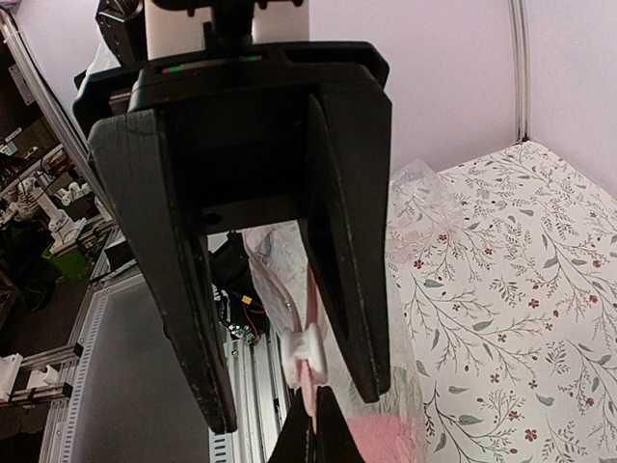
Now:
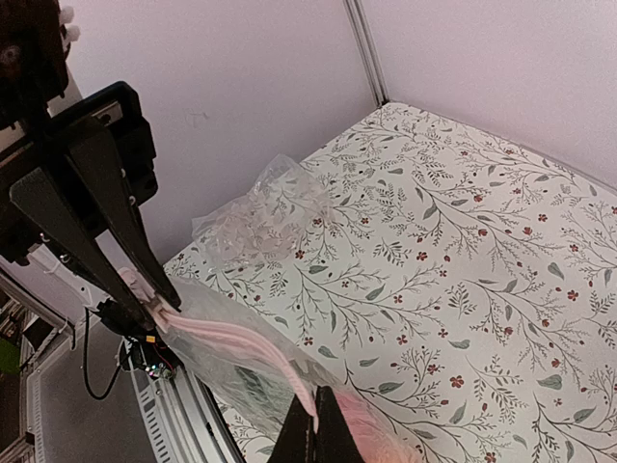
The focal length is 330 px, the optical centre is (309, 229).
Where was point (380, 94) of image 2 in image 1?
[523, 128]
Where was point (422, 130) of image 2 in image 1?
[558, 179]
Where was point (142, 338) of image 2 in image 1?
[238, 295]
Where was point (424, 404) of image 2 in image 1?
[495, 447]
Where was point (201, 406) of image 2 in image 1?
[274, 381]
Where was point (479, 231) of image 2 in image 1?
[590, 297]
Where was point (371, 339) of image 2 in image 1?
[467, 368]
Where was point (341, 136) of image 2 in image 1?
[480, 160]
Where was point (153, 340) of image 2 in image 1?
[249, 301]
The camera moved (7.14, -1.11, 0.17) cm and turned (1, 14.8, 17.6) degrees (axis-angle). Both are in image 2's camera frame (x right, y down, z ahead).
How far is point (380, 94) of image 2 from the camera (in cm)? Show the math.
In image 1: (523, 128)
Lens distortion: too large to triangulate
Estimated depth ~ 83.9 cm
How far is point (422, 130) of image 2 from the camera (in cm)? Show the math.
In image 1: (558, 179)
Lens distortion: too large to triangulate
Estimated depth ~ 68.1 cm
